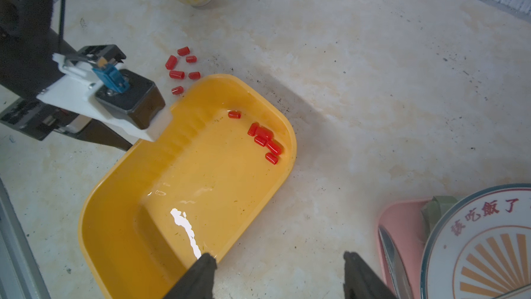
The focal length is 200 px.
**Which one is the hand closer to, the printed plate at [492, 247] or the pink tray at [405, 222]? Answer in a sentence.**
Closer one's the pink tray.

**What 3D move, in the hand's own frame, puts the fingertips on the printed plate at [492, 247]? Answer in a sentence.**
Move 210 mm to the right, 87 mm down and 73 mm forward.

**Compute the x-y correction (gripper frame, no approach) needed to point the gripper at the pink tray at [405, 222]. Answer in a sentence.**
The sideways and vertical offset from the gripper's axis to the pink tray at [405, 222] is 142 mm to the right and 89 mm down.

